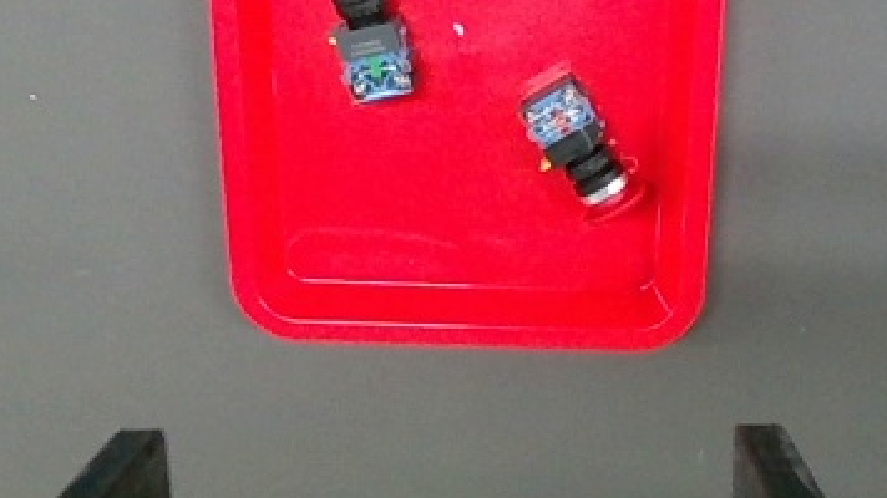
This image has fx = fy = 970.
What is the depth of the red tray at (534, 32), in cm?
50.4
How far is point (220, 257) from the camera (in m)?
0.566
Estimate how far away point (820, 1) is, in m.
0.512
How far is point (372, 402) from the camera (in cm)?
58.6
